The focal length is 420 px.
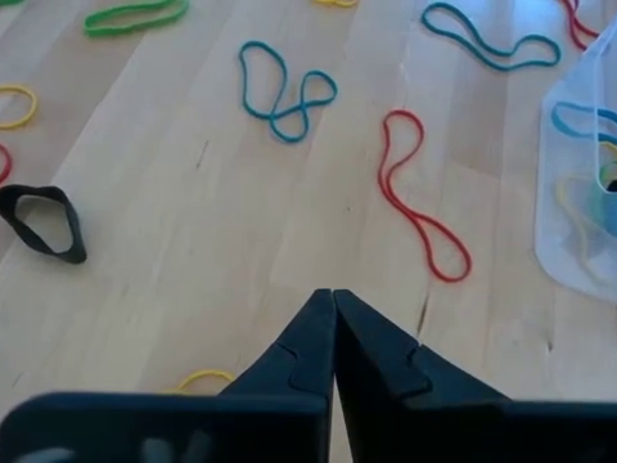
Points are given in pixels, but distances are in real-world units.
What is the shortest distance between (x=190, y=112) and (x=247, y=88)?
46 mm

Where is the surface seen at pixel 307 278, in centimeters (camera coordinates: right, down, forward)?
(-0.1, 2.8, 24.9)

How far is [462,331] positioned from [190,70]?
25.0 centimetres

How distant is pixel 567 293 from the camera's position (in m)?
0.29

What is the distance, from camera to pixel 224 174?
0.26 metres

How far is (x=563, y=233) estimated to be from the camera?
1.024 feet

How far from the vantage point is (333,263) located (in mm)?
258

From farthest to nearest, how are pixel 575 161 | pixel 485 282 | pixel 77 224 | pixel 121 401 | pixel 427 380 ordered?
pixel 575 161 → pixel 485 282 → pixel 77 224 → pixel 427 380 → pixel 121 401

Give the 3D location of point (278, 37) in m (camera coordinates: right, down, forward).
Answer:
(-0.024, -0.149, 0.321)

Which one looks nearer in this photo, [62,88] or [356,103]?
[62,88]

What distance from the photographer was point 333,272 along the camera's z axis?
0.26 meters

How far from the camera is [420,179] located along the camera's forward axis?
0.985ft

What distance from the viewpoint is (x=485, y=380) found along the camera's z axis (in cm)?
25.2

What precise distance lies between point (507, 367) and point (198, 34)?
308 mm

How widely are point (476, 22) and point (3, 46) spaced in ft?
1.25

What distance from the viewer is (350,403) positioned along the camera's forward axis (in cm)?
8.3

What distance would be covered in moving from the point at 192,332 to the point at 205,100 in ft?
0.51

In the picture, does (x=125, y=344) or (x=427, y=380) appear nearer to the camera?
(x=427, y=380)

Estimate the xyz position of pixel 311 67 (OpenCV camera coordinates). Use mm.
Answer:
(2, -124, 317)

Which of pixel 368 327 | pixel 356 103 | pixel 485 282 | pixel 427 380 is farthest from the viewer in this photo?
pixel 356 103

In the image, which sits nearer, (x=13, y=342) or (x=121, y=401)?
(x=121, y=401)

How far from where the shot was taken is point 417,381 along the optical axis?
62 mm

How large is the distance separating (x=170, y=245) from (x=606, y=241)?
0.993ft
